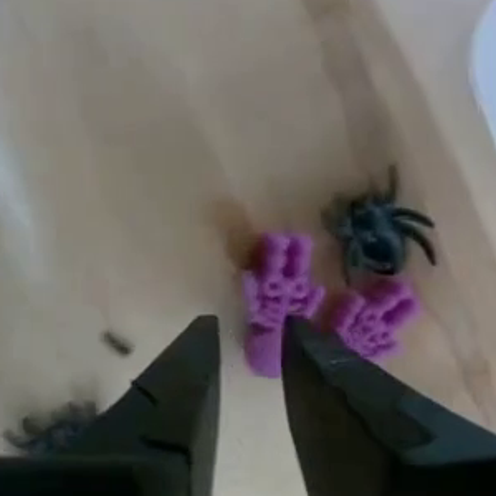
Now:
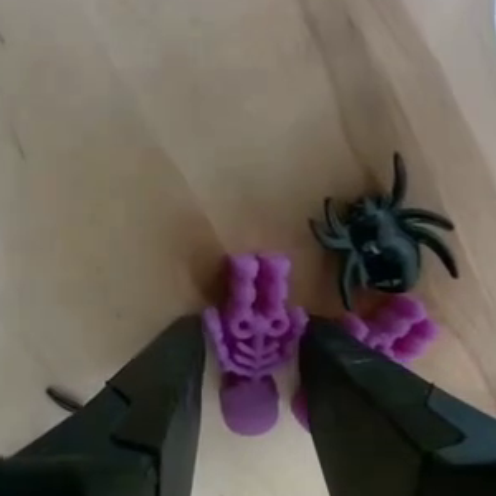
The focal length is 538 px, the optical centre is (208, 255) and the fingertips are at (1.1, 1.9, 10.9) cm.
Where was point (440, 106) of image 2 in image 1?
[427, 130]
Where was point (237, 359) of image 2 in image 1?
[266, 313]
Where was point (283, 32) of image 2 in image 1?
[308, 63]
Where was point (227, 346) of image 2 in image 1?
[259, 301]
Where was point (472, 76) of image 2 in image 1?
[452, 109]
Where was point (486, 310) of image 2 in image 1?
[459, 293]
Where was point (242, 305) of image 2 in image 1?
[273, 270]
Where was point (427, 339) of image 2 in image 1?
[410, 314]
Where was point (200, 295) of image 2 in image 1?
[234, 265]
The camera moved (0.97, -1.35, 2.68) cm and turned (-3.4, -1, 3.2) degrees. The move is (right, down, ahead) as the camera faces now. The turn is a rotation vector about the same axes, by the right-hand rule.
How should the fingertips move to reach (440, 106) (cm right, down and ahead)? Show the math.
In image 1: (427, 130)
Lens distortion: small
With the camera's turn undone = (427, 130) rotated by (3.4, 1, -3.2) degrees = (433, 82)
Parallax in y = 82 - 106 = -24 px
Pixels from centre = 82 - 255 = -173 px
Depth = (focal length * move down - pixels from centre * move ahead) / parallax = (538 * (-1.35) - (-173) * 2.68) / (-24) = (-726.3 - (-463.64)) / (-24) = -262.66 / (-24) = 10.9 cm
Right of the camera = (x - centre x) * depth / focal length = (440 - 208) * 10.9 / 538 = 4.7 cm
Down from the camera = (y - centre y) * depth / focal length = (106 - 255) * 10.9 / 538 = -3.0 cm
Offset = (right, down, depth) - fingertips = (4.7, -3.0, 10.9) - (1.1, 1.9, 10.9) = (3.6, -4.9, 0.0) cm
Between the fingers? no
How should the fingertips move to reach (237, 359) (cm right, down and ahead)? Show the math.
In image 1: (266, 313)
Lens distortion: small
With the camera's turn undone = (266, 313) rotated by (3.4, 1, -3.2) degrees = (277, 277)
Parallax in y = 277 - 359 = -82 px
Pixels from centre = 277 - 255 = 22 px
Depth = (focal length * move down - pixels from centre * move ahead) / parallax = (538 * (-1.35) - 22 * 2.68) / (-82) = (-726.3 - 58.96) / (-82) = -785.26 / (-82) = 9.6 cm
Right of the camera = (x - centre x) * depth / focal length = (237 - 208) * 9.6 / 538 = 0.5 cm
Down from the camera = (y - centre y) * depth / focal length = (359 - 255) * 9.6 / 538 = 1.9 cm
Offset = (right, down, depth) - fingertips = (0.5, 1.9, 9.6) - (1.1, 1.9, 10.9) = (-0.6, 0.0, -1.3) cm
Between the fingers? yes
